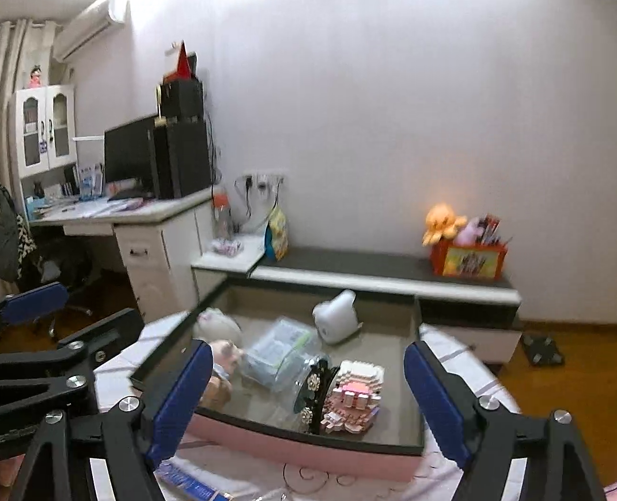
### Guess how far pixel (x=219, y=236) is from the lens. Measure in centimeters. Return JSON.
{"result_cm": 147.5}

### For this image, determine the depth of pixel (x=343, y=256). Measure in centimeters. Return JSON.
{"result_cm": 140.7}

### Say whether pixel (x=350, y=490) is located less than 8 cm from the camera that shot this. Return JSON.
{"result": false}

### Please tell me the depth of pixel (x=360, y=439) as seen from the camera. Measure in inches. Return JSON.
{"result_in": 8.9}

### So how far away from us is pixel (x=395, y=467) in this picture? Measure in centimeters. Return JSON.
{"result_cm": 17.7}

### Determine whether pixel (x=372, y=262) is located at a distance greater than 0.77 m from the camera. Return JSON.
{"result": true}

